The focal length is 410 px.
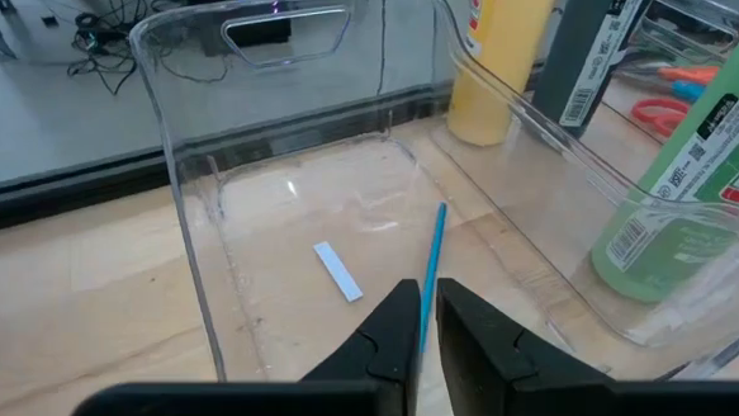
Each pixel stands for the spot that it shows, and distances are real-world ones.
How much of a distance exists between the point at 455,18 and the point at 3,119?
2.11 metres

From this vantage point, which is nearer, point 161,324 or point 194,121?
point 161,324

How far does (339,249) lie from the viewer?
25.5 centimetres

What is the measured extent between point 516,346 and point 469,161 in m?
0.26

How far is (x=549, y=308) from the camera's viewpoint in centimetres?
22.9

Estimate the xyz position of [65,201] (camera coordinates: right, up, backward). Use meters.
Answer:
(-0.191, 0.004, -0.264)

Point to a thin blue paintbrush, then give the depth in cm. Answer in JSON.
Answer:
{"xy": [436, 241], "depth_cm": 25.8}

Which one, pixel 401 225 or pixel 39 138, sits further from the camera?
pixel 39 138

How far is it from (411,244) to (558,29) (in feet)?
0.61

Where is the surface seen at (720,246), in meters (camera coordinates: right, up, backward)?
(0.166, -0.018, -0.185)

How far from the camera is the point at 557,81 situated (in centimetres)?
29.8

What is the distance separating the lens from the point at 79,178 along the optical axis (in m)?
0.27

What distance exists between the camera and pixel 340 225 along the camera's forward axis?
26.8cm

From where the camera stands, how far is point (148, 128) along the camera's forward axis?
171.4 cm

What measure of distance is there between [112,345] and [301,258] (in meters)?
0.10

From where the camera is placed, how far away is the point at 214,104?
0.873 ft

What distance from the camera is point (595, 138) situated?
0.34m

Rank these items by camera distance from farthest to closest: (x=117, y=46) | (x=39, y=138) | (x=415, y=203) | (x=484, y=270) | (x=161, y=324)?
(x=117, y=46) → (x=39, y=138) → (x=415, y=203) → (x=484, y=270) → (x=161, y=324)
